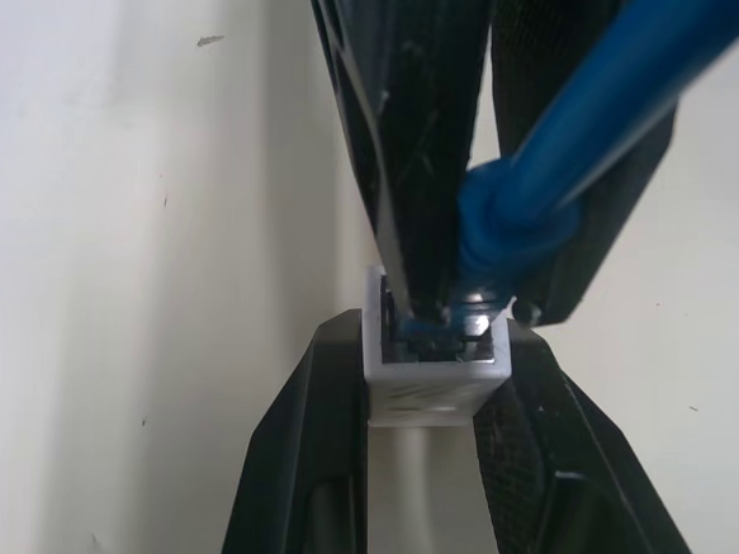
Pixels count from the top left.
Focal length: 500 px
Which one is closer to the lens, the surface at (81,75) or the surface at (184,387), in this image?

It looks like the surface at (184,387) is nearer.

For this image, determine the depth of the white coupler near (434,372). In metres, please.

0.070 metres.

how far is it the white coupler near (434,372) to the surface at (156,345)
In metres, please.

About 0.065 metres apart.

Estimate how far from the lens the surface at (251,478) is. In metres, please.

0.060 metres.

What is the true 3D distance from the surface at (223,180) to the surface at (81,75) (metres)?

They're about 0.052 metres apart.

